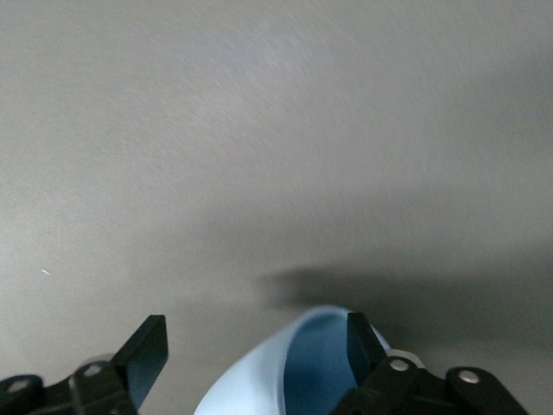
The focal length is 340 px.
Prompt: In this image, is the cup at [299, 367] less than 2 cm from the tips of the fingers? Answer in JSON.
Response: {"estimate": false}

